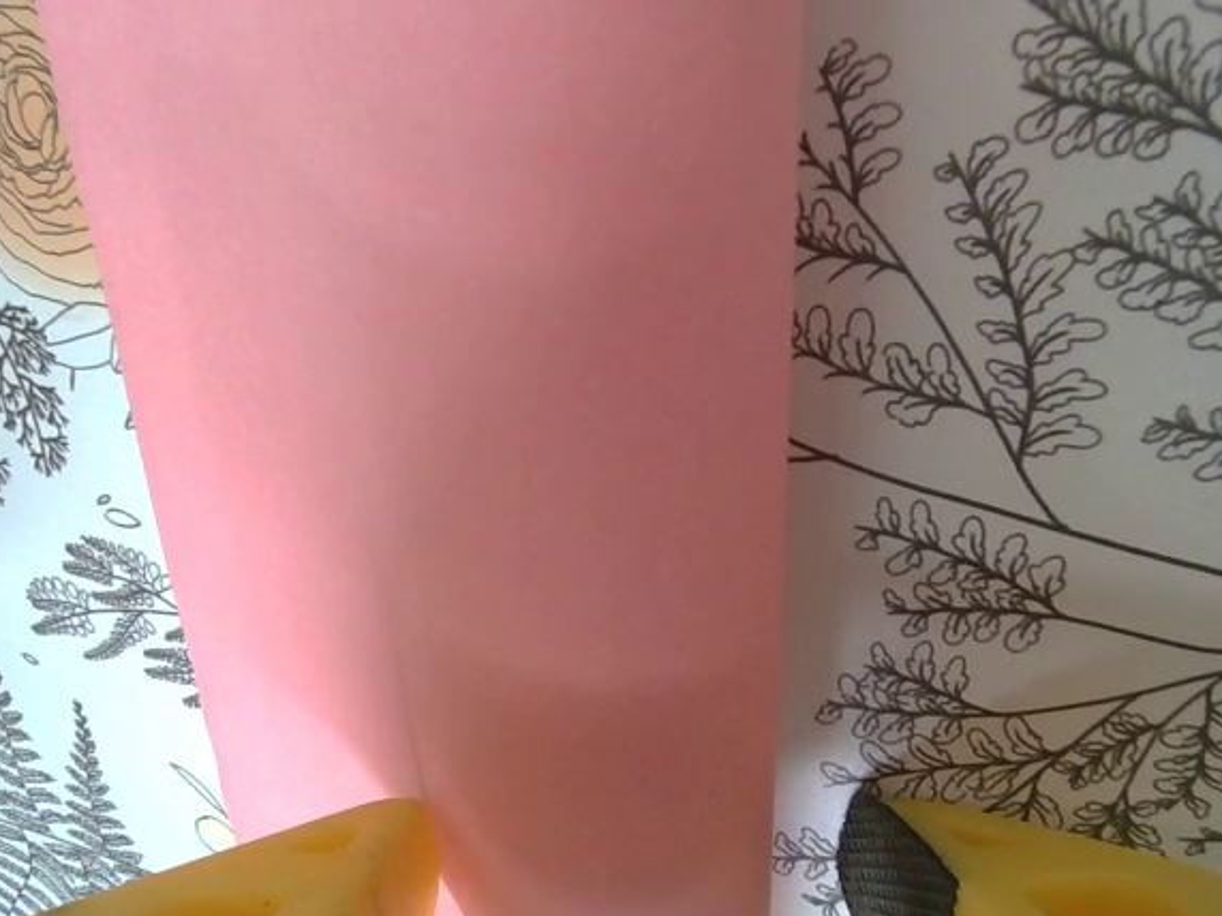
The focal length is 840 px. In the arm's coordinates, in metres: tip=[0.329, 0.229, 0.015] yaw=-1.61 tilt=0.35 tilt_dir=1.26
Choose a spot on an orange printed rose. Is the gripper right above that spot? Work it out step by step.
Orange printed rose: pixel (13, 176)
Spot straight below the gripper: (656, 831)
Offset right in the image ≈ -0.081 m
Offset up in the image ≈ 0.070 m
Image right, in the arm's axes = (cos(yaw), sin(yaw)) = (cos(-1.61), sin(-1.61)) = (-0.039, -0.999)
Image up, in the arm's axes = (-sin(yaw), cos(yaw)) = (0.999, -0.039)
Move = offset right × image right + offset up × image up = -0.081 × (-0.039, -0.999) + 0.070 × (0.999, -0.039) = (0.073, 0.078) m
Target = tip + move = (0.329, 0.229) + (0.073, 0.078) = (0.402, 0.307) m
Length of the move = √(0.073² + 0.078²) = 0.107 m
Lined up (within 0.02 m)? 0.107 ≥ 0.02, so no
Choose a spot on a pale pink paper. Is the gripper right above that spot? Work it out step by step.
Pale pink paper: pixel (448, 257)
Spot straight below the gripper: (656, 831)
Offset right in the image ≈ -0.017 m
Offset up in the image ≈ 0.061 m
Image right, in the arm's axes = (cos(yaw), sin(yaw)) = (cos(-1.61), sin(-1.61)) = (-0.039, -0.999)
Image up, in the arm's axes = (-sin(yaw), cos(yaw)) = (0.999, -0.039)
Move = offset right × image right + offset up × image up = -0.017 × (-0.039, -0.999) + 0.061 × (0.999, -0.039) = (0.062, 0.015) m
Target = tip + move = (0.329, 0.229) + (0.062, 0.015) = (0.391, 0.244) m
Length of the move = √(0.062² + 0.015²) = 0.064 m
Lined up (within 0.02 m)? 0.064 ≥ 0.02, so no
